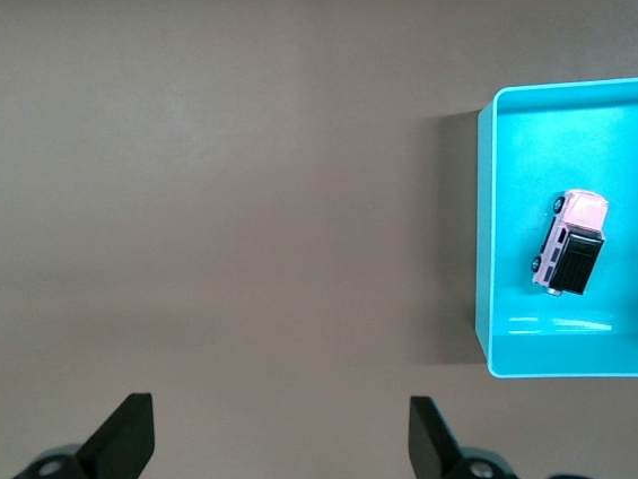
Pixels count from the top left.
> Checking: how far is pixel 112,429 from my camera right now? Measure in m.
0.123m
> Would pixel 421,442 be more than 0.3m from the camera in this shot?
nope
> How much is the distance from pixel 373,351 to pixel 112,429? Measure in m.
0.529m
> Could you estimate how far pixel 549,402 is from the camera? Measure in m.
0.611m
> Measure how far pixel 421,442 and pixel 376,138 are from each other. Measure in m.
0.479m
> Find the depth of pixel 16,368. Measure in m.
0.689m
